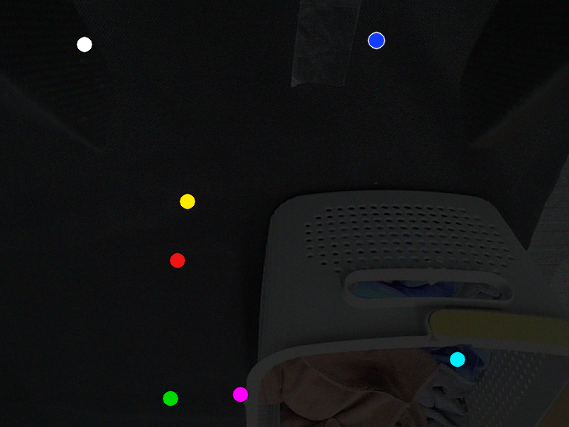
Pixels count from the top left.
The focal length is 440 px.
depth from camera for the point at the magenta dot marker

675 millimetres.

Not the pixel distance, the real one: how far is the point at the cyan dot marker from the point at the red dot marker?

342 millimetres.

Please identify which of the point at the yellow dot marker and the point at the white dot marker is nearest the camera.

The point at the white dot marker.

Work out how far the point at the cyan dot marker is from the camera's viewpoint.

514 millimetres.

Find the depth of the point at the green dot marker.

677 millimetres.

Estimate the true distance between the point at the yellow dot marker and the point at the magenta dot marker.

365 millimetres.

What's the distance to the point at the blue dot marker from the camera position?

345 millimetres.

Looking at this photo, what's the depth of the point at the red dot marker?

492 millimetres.

